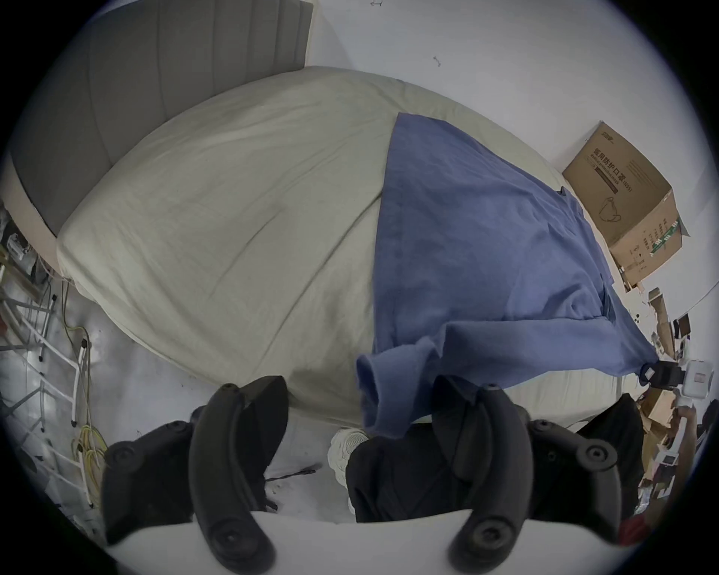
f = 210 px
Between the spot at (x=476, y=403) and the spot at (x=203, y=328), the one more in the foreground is the spot at (x=476, y=403).
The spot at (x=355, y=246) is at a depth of 15 cm.
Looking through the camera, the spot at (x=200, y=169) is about 16 cm away.
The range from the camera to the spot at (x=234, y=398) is 7 cm.
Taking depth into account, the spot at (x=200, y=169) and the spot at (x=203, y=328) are 18 cm apart.
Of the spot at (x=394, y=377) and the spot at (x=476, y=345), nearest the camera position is the spot at (x=394, y=377).
